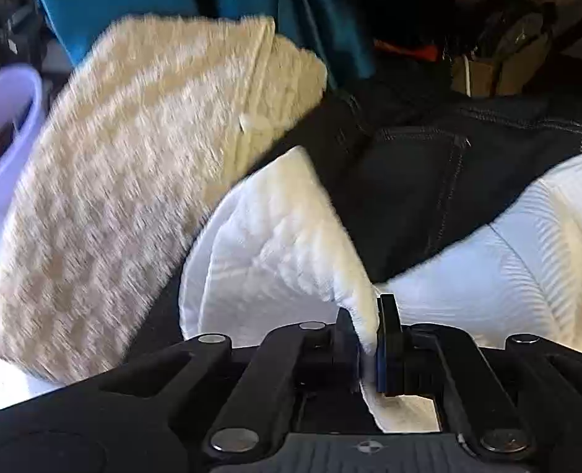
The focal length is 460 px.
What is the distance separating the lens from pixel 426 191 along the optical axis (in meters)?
0.333

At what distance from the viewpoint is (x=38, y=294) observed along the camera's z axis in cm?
28.6

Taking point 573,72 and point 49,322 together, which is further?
point 573,72

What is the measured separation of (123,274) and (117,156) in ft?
0.312

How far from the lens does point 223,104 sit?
1.127 ft

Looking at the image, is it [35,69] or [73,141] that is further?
[35,69]

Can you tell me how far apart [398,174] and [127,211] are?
0.660ft

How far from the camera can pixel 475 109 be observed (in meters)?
0.339

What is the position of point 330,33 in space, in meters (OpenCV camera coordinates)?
(0.039, -0.222, 0.471)

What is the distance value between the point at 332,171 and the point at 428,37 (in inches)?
13.92

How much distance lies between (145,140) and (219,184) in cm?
7.5

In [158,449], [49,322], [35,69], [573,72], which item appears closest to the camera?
[158,449]

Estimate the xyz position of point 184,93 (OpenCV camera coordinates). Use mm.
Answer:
(-88, -112, 352)

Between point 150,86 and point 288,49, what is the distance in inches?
4.83

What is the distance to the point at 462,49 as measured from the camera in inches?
22.55

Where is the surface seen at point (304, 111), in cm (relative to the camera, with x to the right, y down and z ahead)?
(1.0, -10.2, 36.7)

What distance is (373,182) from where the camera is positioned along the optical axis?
1.118 feet

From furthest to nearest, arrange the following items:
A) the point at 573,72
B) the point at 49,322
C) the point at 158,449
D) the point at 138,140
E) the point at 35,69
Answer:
the point at 35,69 → the point at 573,72 → the point at 138,140 → the point at 49,322 → the point at 158,449

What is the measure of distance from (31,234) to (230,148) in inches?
6.50

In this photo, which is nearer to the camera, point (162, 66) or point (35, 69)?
point (162, 66)

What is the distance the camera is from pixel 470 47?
567mm

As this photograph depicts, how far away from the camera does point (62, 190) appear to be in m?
0.324

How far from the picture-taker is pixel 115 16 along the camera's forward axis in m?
0.380
